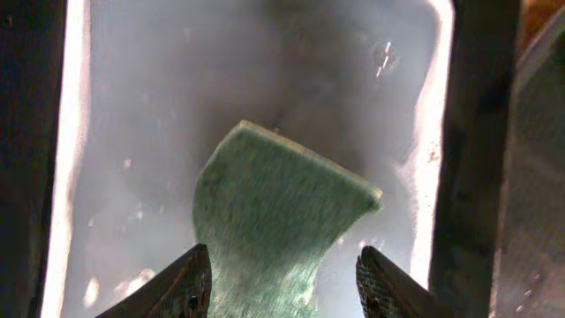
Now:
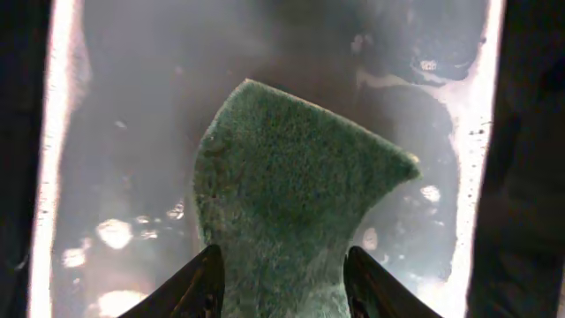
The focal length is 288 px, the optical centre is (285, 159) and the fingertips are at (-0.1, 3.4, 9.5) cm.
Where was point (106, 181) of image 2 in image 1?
[113, 192]
